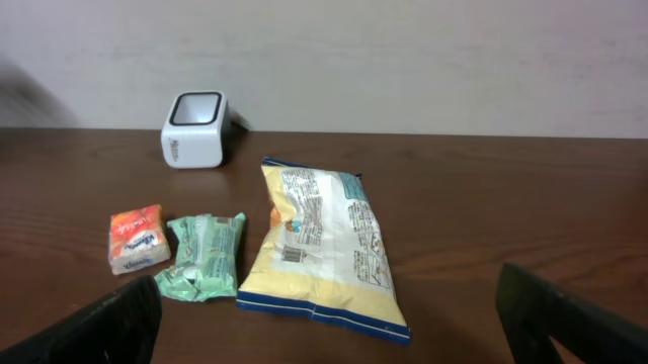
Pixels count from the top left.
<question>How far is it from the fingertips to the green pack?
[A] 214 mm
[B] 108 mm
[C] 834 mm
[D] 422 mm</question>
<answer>[A] 214 mm</answer>
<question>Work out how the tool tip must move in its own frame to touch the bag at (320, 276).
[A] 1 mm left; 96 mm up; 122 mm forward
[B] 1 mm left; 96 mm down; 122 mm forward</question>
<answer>[B] 1 mm left; 96 mm down; 122 mm forward</answer>
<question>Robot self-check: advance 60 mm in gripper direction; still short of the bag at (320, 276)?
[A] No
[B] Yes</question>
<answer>[B] Yes</answer>
